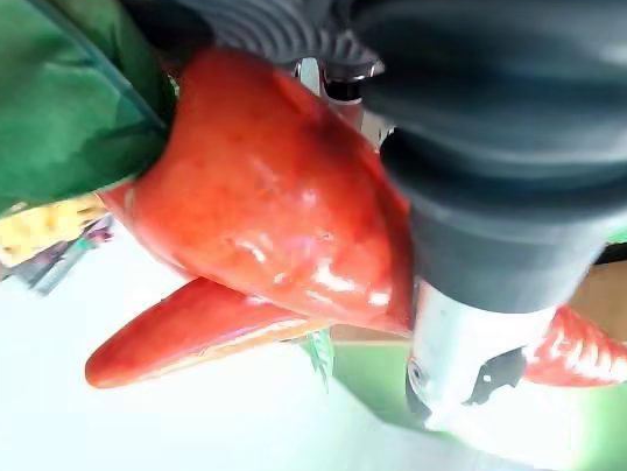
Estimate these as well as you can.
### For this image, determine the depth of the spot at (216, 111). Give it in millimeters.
Somewhere near 74 mm.

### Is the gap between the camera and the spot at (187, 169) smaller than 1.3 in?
No.

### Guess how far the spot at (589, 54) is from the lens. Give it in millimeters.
Its depth is about 42 mm.

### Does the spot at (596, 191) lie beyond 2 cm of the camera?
Yes.

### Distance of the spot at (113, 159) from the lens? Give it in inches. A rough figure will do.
I'd estimate 3 in.

